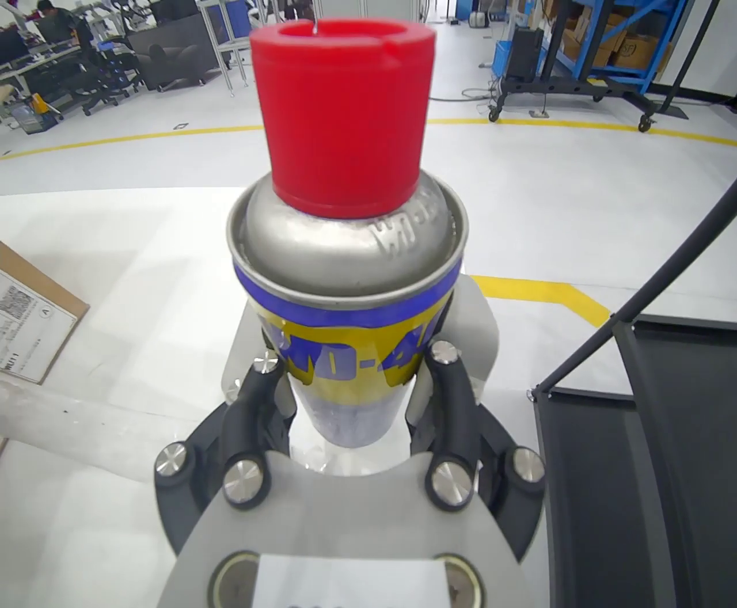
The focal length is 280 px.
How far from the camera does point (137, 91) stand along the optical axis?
126.39 inches

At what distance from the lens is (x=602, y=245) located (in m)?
1.045

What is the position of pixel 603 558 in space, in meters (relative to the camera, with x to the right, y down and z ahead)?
(0.484, 0.521, 0.450)

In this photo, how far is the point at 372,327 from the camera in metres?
0.066

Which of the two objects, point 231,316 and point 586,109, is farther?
point 586,109

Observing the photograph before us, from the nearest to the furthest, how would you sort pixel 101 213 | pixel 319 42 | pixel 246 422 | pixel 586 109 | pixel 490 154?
pixel 319 42 → pixel 246 422 → pixel 101 213 → pixel 490 154 → pixel 586 109

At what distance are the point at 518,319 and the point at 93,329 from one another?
3.381ft

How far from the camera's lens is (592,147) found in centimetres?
147.5

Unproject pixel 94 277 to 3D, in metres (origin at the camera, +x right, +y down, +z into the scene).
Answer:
(-0.337, -0.018, 0.340)

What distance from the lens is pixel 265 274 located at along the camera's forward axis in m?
0.067

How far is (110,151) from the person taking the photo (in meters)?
2.157

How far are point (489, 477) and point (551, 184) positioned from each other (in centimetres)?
165.8

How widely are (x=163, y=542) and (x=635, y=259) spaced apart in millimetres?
1506

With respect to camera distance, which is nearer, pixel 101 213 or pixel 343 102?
pixel 343 102

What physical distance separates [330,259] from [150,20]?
4.844m

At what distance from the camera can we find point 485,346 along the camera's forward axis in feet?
0.302

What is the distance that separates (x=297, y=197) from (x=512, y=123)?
7.332 ft

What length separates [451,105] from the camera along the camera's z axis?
1966 mm

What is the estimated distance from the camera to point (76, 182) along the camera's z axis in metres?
1.893

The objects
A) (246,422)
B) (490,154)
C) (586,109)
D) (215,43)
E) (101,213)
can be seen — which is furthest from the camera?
(215,43)

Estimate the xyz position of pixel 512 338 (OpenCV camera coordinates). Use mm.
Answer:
(502, 154, 862)

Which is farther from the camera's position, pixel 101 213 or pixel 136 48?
pixel 136 48

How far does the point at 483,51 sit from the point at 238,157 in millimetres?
2894
